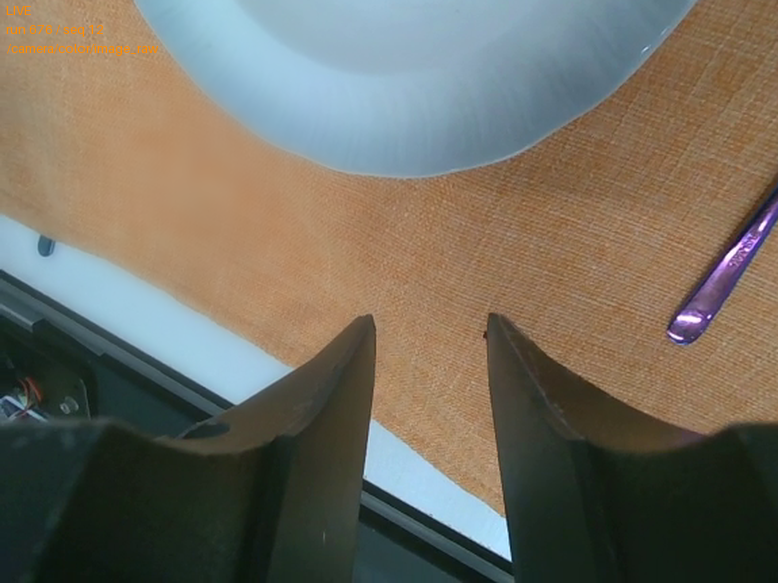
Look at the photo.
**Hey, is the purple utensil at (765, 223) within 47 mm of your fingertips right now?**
Nope.

